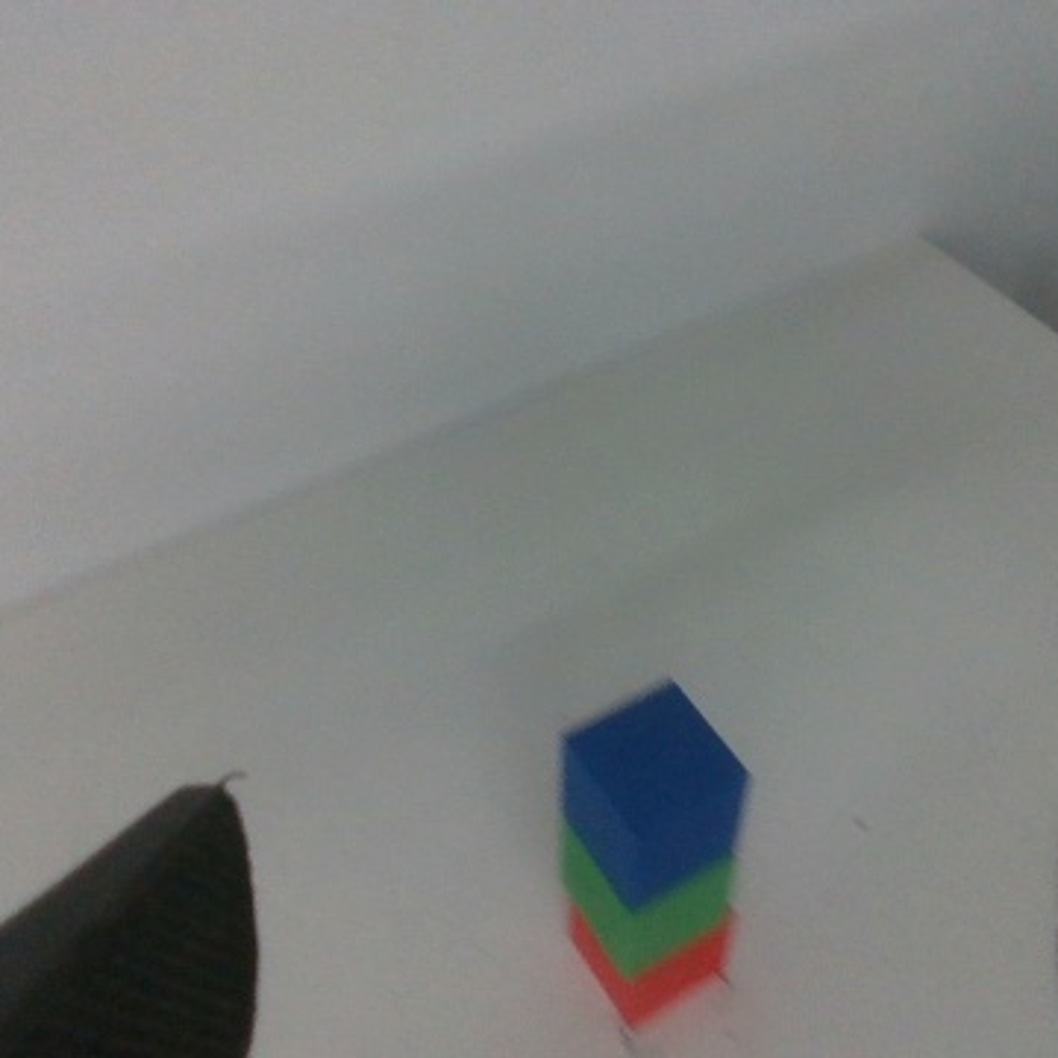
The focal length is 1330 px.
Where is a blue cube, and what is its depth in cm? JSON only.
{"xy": [656, 777], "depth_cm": 46.9}
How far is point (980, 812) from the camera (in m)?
0.636
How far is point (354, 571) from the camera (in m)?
0.741
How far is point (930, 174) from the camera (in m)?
0.913
